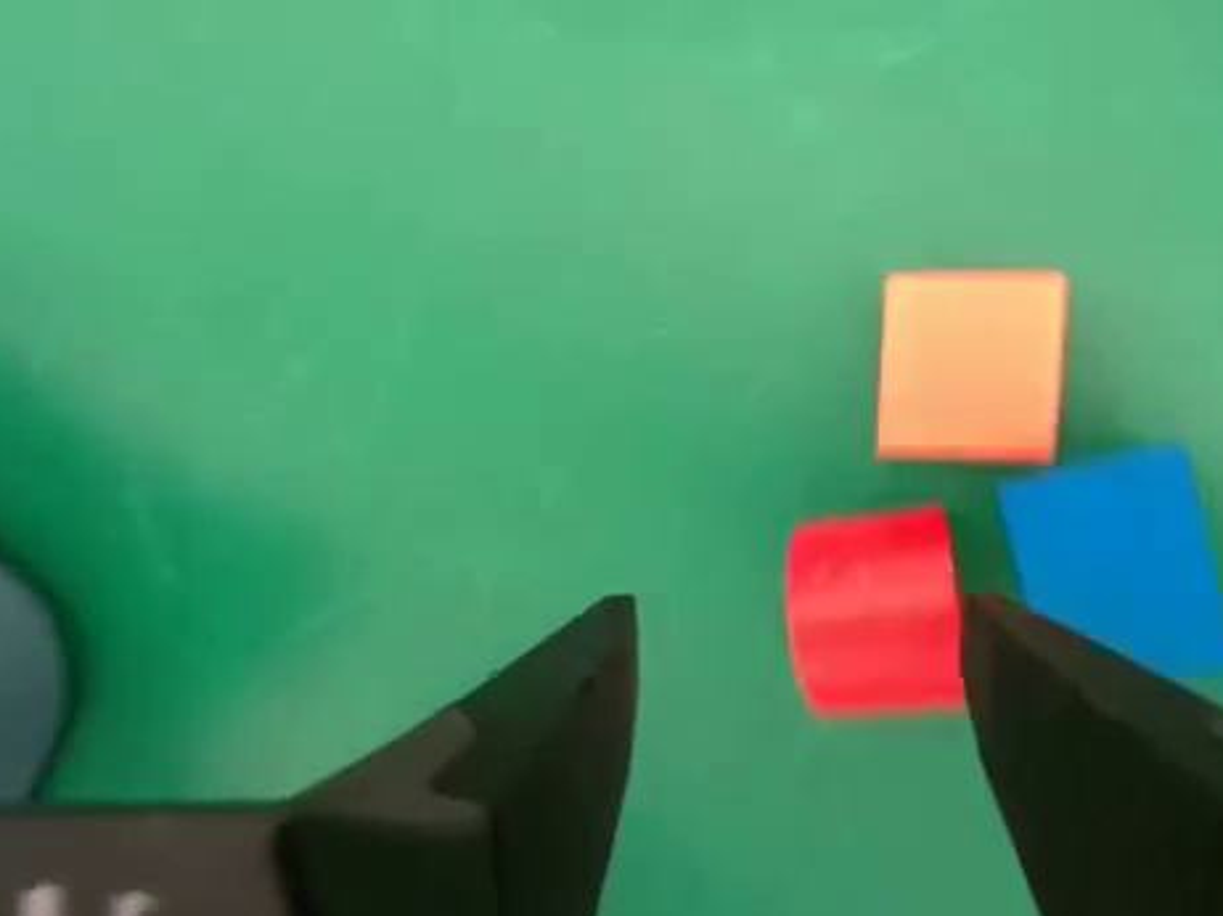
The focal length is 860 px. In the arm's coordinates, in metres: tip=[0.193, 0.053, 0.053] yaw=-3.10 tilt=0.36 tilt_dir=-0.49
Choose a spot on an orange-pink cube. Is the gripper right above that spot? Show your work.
Orange-pink cube: pixel (970, 364)
Where the gripper would land: (850, 539)
Offset right in the picture ≈ 0.018 m
Offset up in the picture ≈ 0.031 m
Picture right, in the arm's axes = (cos(yaw), sin(yaw)) = (cos(-3.10), sin(-3.10)) = (-0.999, -0.042)
Picture up, in the arm's axes = (-sin(yaw), cos(yaw)) = (0.042, -0.999)
Move = offset right × picture right + offset up × picture up = 0.018 × (-0.999, -0.042) + 0.031 × (0.042, -0.999) = (-0.017, -0.032) m
Goal = tip + move = (0.193, 0.053) + (-0.017, -0.032) = (0.176, 0.021) m
Length of the move = √((-0.017)² + (-0.032)²) = 0.036 m
Lined up (within 0.02 m)? 0.036 ≥ 0.02, so no
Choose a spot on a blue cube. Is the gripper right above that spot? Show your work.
Blue cube: pixel (1121, 554)
Where the gripper would land: (850, 539)
Offset right in the picture ≈ 0.043 m
Offset up in the picture ≈ 0.002 m
Picture right, in the arm's axes = (cos(yaw), sin(yaw)) = (cos(-3.10), sin(-3.10)) = (-0.999, -0.042)
Picture up, in the arm's axes = (-sin(yaw), cos(yaw)) = (0.042, -0.999)
Move = offset right × picture right + offset up × picture up = 0.043 × (-0.999, -0.042) + 0.002 × (0.042, -0.999) = (-0.043, -0.004) m
Goal = tip + move = (0.193, 0.053) + (-0.043, -0.004) = (0.150, 0.049) m
Length of the move = √((-0.043)² + (-0.004)²) = 0.043 m
Lined up (within 0.02 m)? 0.043 ≥ 0.02, so no
